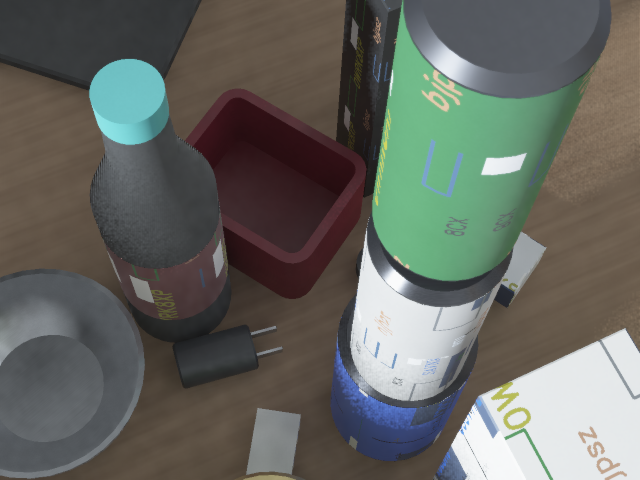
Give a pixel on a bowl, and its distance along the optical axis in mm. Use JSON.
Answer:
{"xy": [63, 371], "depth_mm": 646}

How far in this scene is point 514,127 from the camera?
296 millimetres

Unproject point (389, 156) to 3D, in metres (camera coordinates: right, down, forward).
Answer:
(0.021, -0.025, 0.350)

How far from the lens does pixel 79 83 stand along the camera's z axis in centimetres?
71.5

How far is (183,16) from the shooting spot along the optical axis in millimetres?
733

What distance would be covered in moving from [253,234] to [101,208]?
0.387ft

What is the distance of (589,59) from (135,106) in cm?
22.1

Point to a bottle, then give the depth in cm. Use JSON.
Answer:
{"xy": [157, 208], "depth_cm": 51.2}

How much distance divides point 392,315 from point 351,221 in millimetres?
249

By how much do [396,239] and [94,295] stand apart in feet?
0.968

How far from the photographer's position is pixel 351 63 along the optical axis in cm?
60.2

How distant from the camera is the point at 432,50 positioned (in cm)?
28.4

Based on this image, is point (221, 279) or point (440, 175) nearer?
point (440, 175)

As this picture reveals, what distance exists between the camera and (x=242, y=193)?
27.28 inches

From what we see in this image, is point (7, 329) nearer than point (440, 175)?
No

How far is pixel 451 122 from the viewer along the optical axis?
0.985 feet

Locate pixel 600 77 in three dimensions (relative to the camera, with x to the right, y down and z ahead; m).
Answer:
(0.179, -0.104, 0.734)

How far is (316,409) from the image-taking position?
64.5 cm

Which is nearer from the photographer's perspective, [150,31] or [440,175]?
[440,175]
